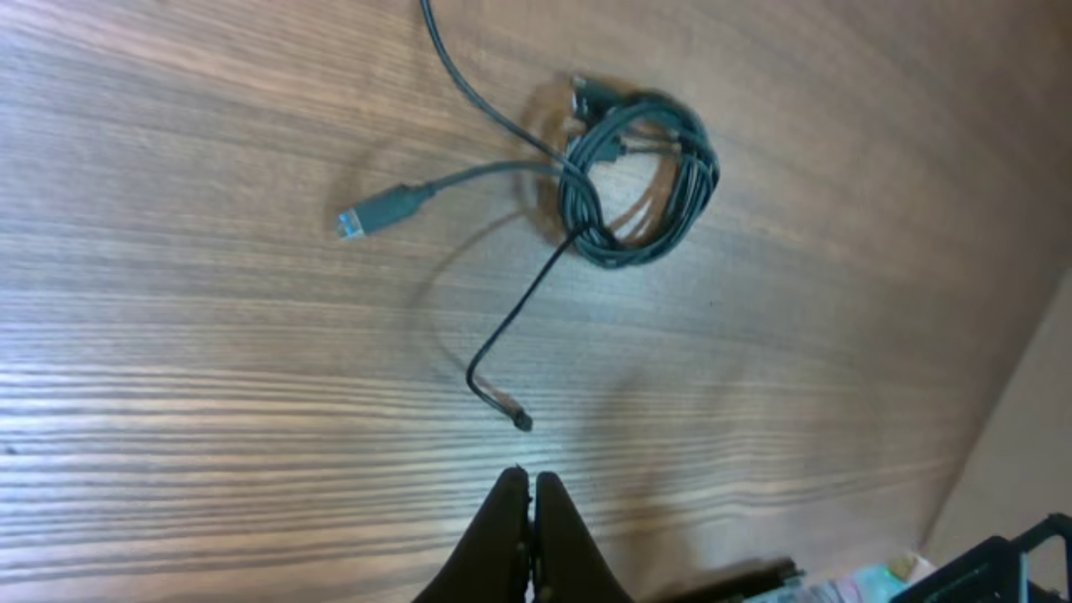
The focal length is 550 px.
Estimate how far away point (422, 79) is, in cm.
24.5
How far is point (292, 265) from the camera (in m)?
0.245
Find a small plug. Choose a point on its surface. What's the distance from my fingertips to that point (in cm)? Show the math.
Where the fingertips would meet: pixel (531, 495), depth ≈ 9.5 cm
Small plug: pixel (392, 203), depth ≈ 23.6 cm
Ahead = object depth - fingertip depth = 23.6 - 9.5 = 14.1 cm
Right of the fingertips ≈ -6.2 cm
Down from the fingertips ≈ -7.7 cm
Total distance = sqrt(ahead^2 + right^2 + down^2) = sqrt(14.1^2 + (-6.2)^2 + (-7.7)^2) = 17.2 cm
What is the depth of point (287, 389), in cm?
26.3
